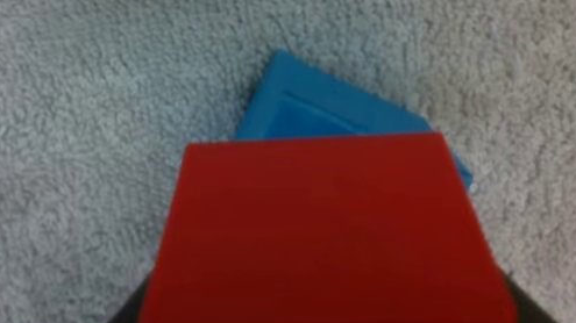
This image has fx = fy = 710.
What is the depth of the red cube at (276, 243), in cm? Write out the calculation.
Actual size: about 4.5 cm
Endpoints: (162, 243), (485, 243)
Apparent size = 485 - 162 = 323 px
Distance from the camera = focal length * actual size / apparent size = 710 * 4.5 / 323 = 9.9 cm
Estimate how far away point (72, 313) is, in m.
0.175
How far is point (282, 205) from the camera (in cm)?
10.3
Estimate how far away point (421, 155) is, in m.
0.116
